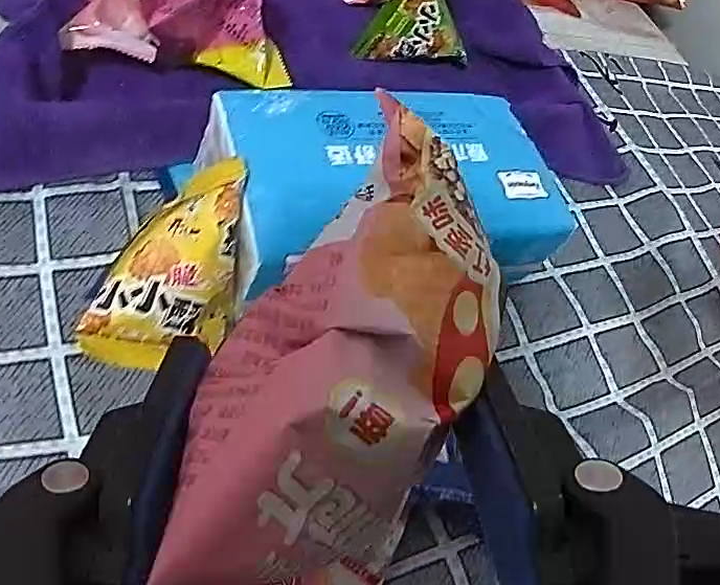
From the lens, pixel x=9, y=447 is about 0.207 metres away.
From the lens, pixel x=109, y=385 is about 0.234 metres away.
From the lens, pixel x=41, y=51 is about 0.264 metres away.
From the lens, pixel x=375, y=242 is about 0.101 metres away.
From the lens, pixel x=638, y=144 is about 0.439 metres away.
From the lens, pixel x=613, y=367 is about 0.323 metres away.
